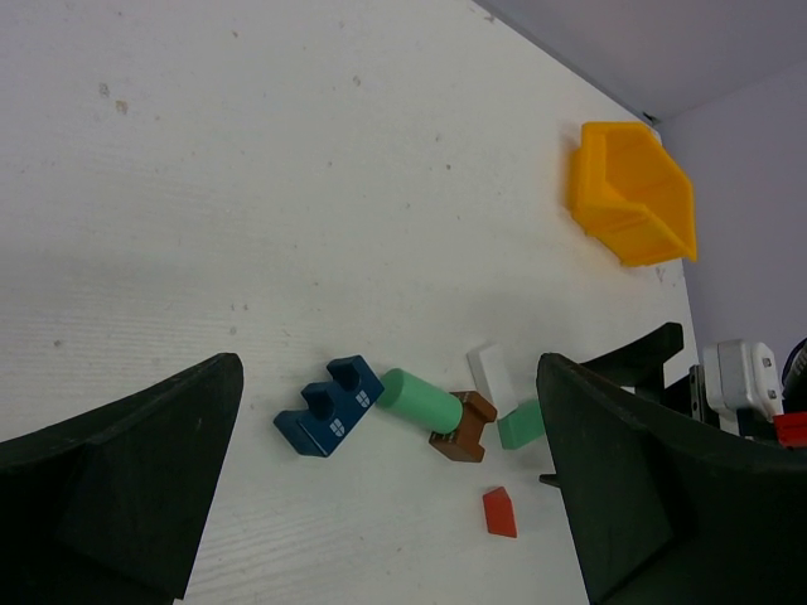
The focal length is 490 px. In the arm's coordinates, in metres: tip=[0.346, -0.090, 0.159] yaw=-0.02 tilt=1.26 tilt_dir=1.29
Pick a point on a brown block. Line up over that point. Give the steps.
Brown block: at (460, 446)
Spot straight below the gripper: (206, 423)
Error right in the picture ≈ 0.171 m
Error up in the picture ≈ -0.007 m
Picture right, in the arm's axes = (cos(yaw), sin(yaw)) = (cos(-0.02), sin(-0.02)) = (1.000, -0.020)
Picture up, in the arm's axes = (-sin(yaw), cos(yaw)) = (0.020, 1.000)
Move = error right × picture right + error up × picture up = 0.171 × (1.000, -0.020) + (-0.007) × (0.020, 1.000) = (0.171, -0.010) m
New position = tip + move = (0.346, -0.090) + (0.171, -0.010) = (0.517, -0.100) m
Distance to move = √(0.171² + (-0.010)²) = 0.171 m
Lined up already (within 0.02 m)? 0.171 ≥ 0.02, so no
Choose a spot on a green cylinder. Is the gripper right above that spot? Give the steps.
Green cylinder: at (410, 397)
Spot straight below the gripper: (206, 423)
Error right in the picture ≈ 0.123 m
Error up in the picture ≈ 0.023 m
Picture right, in the arm's axes = (cos(yaw), sin(yaw)) = (cos(-0.02), sin(-0.02)) = (1.000, -0.020)
Picture up, in the arm's axes = (-sin(yaw), cos(yaw)) = (0.020, 1.000)
Move = error right × picture right + error up × picture up = 0.123 × (1.000, -0.020) + 0.023 × (0.020, 1.000) = (0.123, 0.021) m
New position = tip + move = (0.346, -0.090) + (0.123, 0.021) = (0.469, -0.069) m
Distance to move = √(0.123² + 0.021²) = 0.125 m
Lined up (within 0.02 m)? 0.125 ≥ 0.02, so no
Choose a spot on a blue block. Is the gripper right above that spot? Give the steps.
Blue block: at (337, 402)
Spot straight below the gripper: (206, 423)
Error right in the picture ≈ 0.064 m
Error up in the picture ≈ 0.014 m
Picture right, in the arm's axes = (cos(yaw), sin(yaw)) = (cos(-0.02), sin(-0.02)) = (1.000, -0.020)
Picture up, in the arm's axes = (-sin(yaw), cos(yaw)) = (0.020, 1.000)
Move = error right × picture right + error up × picture up = 0.064 × (1.000, -0.020) + 0.014 × (0.020, 1.000) = (0.064, 0.013) m
New position = tip + move = (0.346, -0.090) + (0.064, 0.013) = (0.410, -0.077) m
Distance to move = √(0.064² + 0.013²) = 0.065 m
Lined up (within 0.02 m)? 0.065 ≥ 0.02, so no
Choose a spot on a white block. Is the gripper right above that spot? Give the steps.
White block: at (486, 359)
Spot straight below the gripper: (206, 423)
Error right in the picture ≈ 0.222 m
Error up in the picture ≈ 0.066 m
Picture right, in the arm's axes = (cos(yaw), sin(yaw)) = (cos(-0.02), sin(-0.02)) = (1.000, -0.020)
Picture up, in the arm's axes = (-sin(yaw), cos(yaw)) = (0.020, 1.000)
Move = error right × picture right + error up × picture up = 0.222 × (1.000, -0.020) + 0.066 × (0.020, 1.000) = (0.223, 0.062) m
New position = tip + move = (0.346, -0.090) + (0.223, 0.062) = (0.569, -0.028) m
Distance to move = √(0.223² + 0.062²) = 0.231 m
Lined up (within 0.02 m)? 0.231 ≥ 0.02, so no
